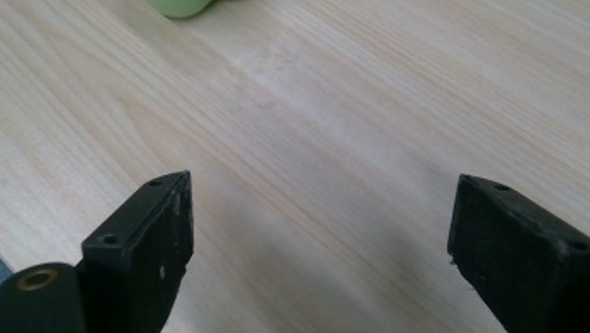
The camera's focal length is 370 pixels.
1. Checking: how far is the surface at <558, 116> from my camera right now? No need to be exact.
Around 14cm
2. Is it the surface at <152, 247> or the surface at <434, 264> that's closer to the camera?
The surface at <152, 247>
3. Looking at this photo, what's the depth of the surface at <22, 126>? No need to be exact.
Around 14cm
